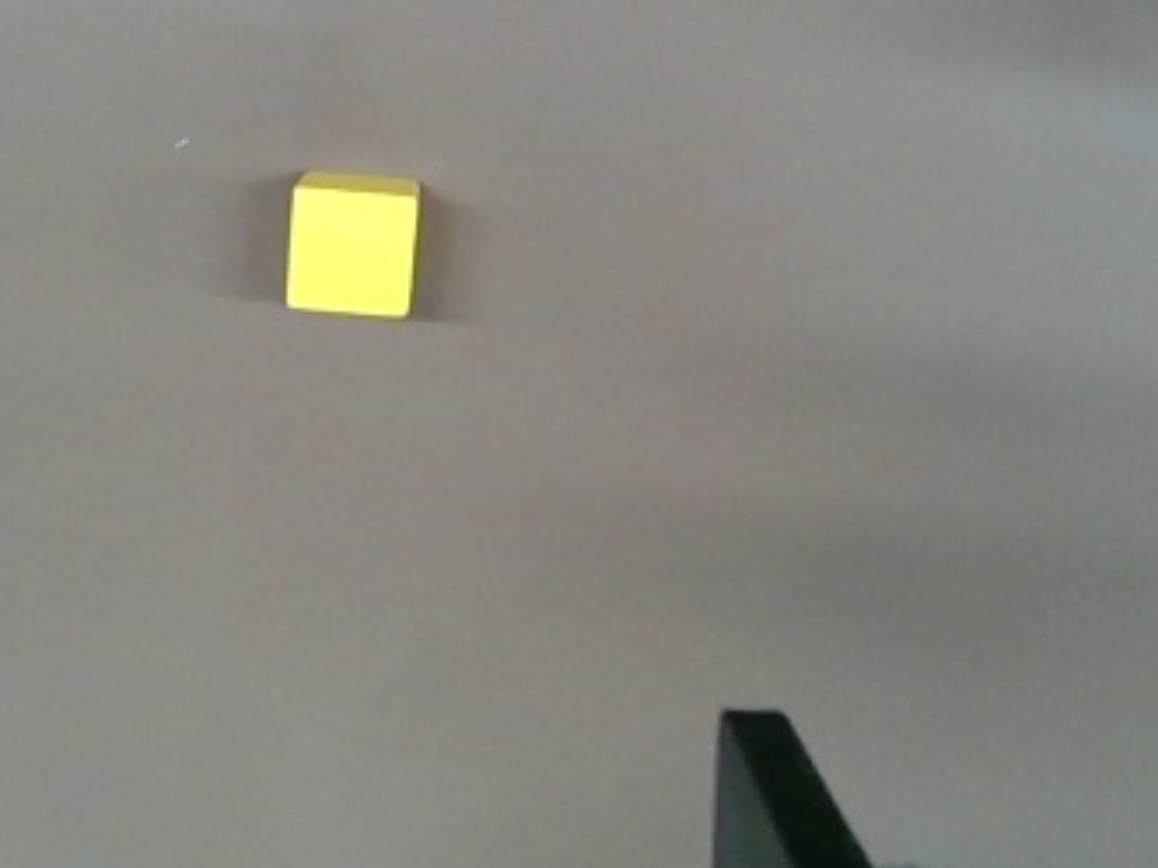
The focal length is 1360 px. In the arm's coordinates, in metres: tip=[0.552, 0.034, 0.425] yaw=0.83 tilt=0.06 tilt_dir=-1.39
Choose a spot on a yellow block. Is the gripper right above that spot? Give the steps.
Yellow block: pixel (355, 225)
Spot straight below the gripper: (424, 223)
Gap right in the image ≈ -0.027 m
Gap up in the image ≈ 0.007 m
Image right, in the arm's axes = (cos(yaw), sin(yaw)) = (cos(0.83), sin(0.83)) = (0.675, 0.738)
Image up, in the arm's axes = (-sin(yaw), cos(yaw)) = (-0.738, 0.675)
Move = gap right × image right + gap up × image up = -0.027 × (0.675, 0.738) + 0.007 × (-0.738, 0.675) = (-0.023, -0.015) m
Target = tip + move = (0.552, 0.034) + (-0.023, -0.015) = (0.529, 0.019) m
Length of the move = √((-0.023)² + (-0.015)²) = 0.027 m
Lined up (within 0.02 m)? 0.027 ≥ 0.02, so no
